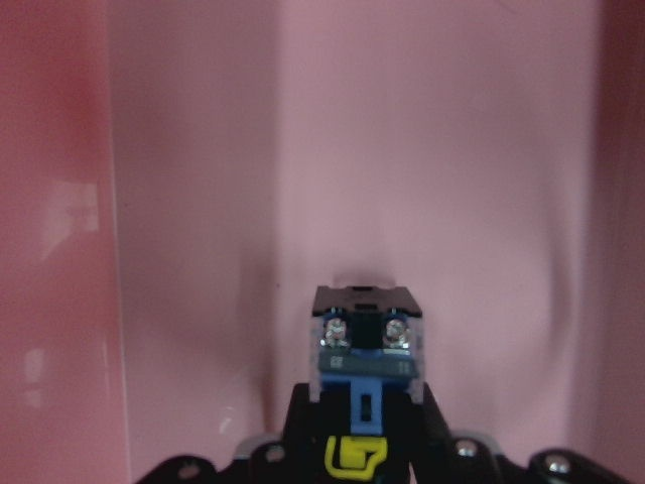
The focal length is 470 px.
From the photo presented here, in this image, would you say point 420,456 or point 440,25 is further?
point 440,25

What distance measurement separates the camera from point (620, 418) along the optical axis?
6.15 inches

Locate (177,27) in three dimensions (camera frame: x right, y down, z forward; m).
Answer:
(-0.049, -0.073, 0.158)

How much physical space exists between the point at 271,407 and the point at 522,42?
149 millimetres

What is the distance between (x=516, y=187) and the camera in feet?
0.500

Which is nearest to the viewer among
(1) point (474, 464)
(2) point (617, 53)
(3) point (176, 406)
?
(1) point (474, 464)

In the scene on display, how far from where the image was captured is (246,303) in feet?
0.548

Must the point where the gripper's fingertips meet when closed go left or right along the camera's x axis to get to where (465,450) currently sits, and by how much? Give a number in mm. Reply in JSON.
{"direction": "right", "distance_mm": 21}

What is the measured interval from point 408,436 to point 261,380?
66 mm

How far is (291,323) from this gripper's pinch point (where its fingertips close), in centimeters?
3.8

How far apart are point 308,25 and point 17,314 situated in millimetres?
144

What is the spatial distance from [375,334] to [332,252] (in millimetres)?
45

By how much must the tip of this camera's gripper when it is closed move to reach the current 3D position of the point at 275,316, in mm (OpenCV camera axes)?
(-29, -32, 6)

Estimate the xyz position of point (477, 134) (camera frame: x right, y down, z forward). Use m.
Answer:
(0.050, -0.035, 0.152)

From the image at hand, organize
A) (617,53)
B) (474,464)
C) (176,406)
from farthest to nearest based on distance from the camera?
(176,406) → (617,53) → (474,464)

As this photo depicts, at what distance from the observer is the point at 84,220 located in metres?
0.166

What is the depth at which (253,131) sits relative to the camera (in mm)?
159

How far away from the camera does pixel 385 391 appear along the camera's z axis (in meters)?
0.125

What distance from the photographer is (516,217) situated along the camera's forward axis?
0.154 meters

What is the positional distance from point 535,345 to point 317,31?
12.7cm

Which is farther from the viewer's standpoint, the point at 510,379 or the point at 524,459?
the point at 510,379

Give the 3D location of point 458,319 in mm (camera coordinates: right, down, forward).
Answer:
(46, 26, 160)

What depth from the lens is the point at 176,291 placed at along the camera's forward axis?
16.9 centimetres

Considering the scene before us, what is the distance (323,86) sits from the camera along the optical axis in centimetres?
15.5
